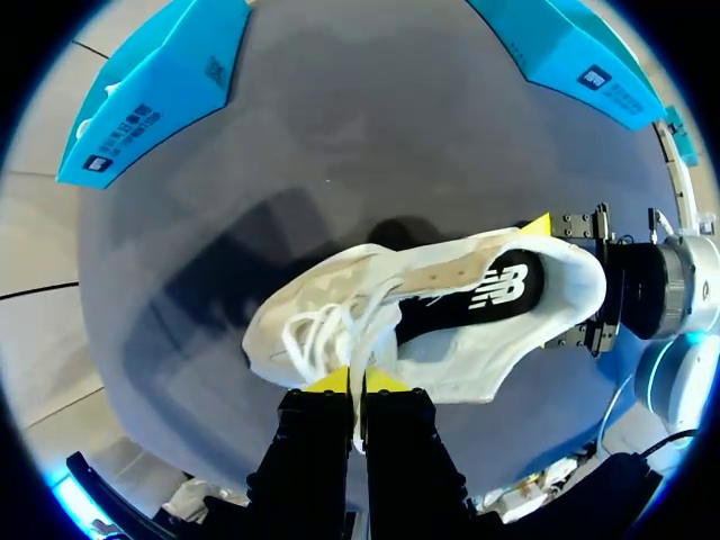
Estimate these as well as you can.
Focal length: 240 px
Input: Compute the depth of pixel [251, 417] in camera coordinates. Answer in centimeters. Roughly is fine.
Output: 25 centimeters
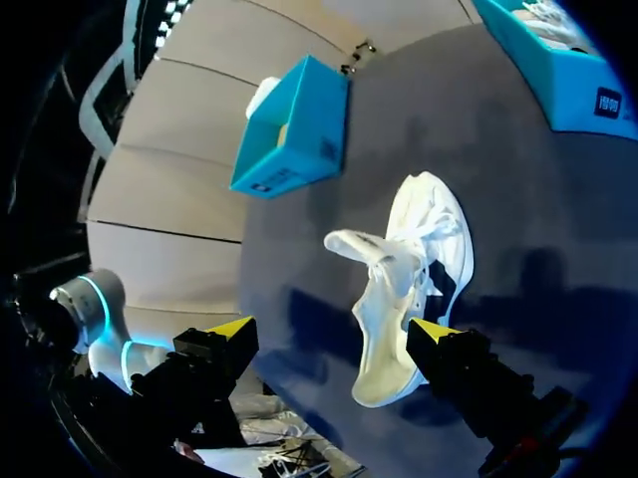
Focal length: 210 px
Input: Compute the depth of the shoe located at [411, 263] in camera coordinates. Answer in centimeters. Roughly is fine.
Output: 17 centimeters
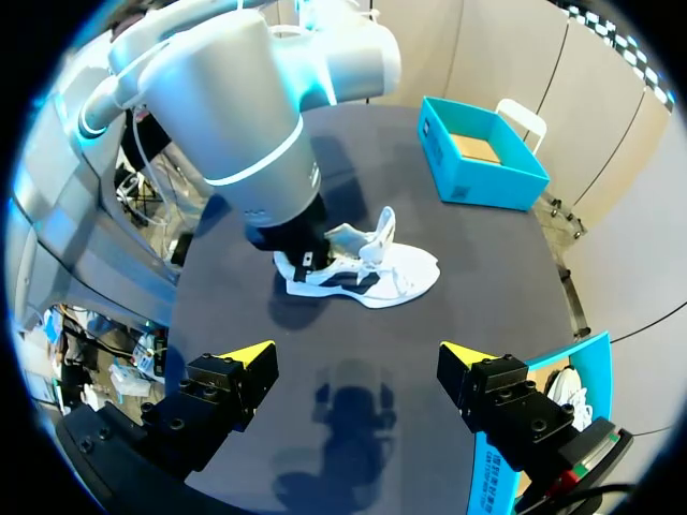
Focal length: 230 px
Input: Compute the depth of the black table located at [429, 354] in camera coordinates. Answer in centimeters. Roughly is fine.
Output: 37 centimeters
